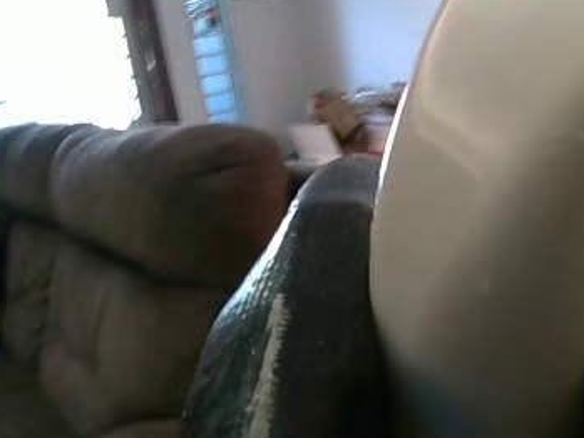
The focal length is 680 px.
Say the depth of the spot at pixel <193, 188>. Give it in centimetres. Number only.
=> 93.6
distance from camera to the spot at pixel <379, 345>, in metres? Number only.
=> 0.061
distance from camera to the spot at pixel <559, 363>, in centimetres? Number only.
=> 5.6
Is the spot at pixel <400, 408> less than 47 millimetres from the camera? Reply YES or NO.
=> NO.
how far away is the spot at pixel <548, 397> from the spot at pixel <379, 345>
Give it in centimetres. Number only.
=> 1.5
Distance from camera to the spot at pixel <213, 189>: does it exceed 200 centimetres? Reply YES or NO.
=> NO.
